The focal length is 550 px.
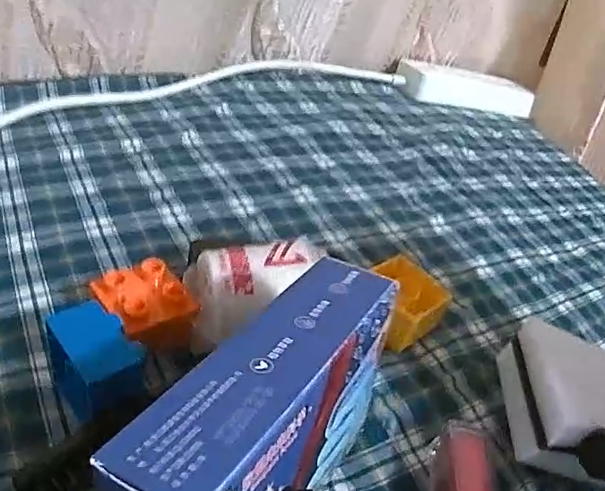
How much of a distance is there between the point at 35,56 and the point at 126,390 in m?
0.303

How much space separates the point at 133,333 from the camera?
17.7cm

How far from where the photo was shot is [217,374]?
0.106 meters

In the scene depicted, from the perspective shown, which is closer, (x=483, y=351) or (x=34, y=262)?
(x=34, y=262)

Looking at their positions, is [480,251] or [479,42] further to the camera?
[479,42]

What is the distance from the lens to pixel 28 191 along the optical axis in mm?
259

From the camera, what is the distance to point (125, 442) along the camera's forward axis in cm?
8.7

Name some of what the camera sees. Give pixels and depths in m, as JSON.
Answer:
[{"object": "sponge", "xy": [580, 401], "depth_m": 0.176}, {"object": "long blue box", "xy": [248, 428], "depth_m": 0.094}, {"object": "white packet", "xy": [248, 285], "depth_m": 0.184}]

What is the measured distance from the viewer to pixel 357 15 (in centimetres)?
46.2

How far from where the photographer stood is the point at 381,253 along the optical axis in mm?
284

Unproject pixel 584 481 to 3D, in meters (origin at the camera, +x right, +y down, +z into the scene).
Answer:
(0.125, 0.090, 0.195)

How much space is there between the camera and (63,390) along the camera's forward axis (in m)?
0.164

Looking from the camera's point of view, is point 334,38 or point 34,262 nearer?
point 34,262

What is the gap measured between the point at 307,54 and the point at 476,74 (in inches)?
8.11

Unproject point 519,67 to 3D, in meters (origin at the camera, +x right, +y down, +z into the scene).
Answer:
(0.259, -0.216, 0.589)

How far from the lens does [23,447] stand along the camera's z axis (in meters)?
0.149

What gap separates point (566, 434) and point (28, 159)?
0.294 m

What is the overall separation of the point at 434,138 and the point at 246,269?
28.8cm
